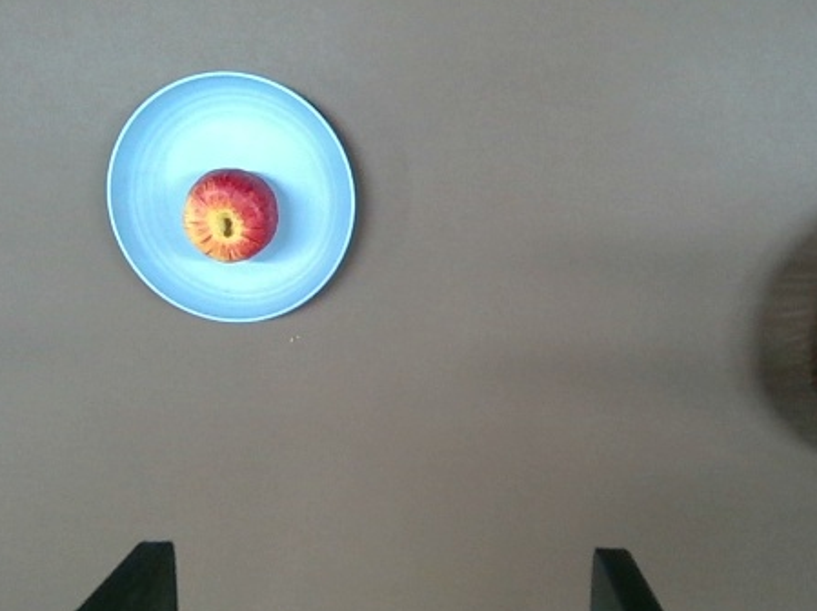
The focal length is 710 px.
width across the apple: 7 cm
